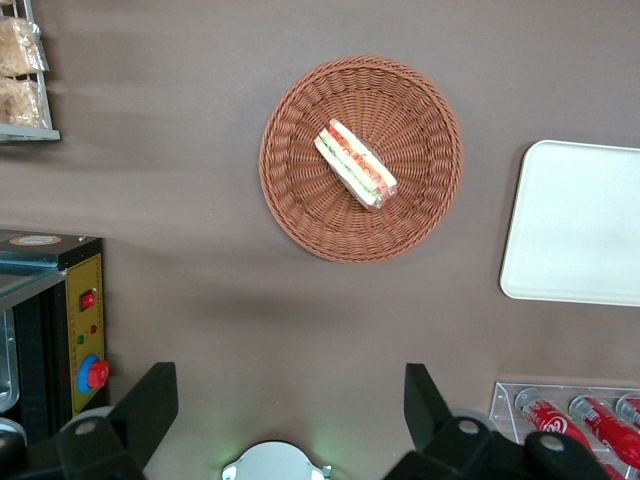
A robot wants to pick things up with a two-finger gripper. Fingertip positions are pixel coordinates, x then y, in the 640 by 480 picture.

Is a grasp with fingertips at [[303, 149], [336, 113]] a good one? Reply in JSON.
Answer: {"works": false, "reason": "slips"}

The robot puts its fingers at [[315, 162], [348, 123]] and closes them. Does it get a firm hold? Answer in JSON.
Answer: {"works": false, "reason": "slips"}

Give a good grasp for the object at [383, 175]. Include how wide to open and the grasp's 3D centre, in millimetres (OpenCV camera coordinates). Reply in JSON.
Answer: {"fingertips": [[345, 196], [389, 161]], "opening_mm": 75, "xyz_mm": [60, -89, 522]}

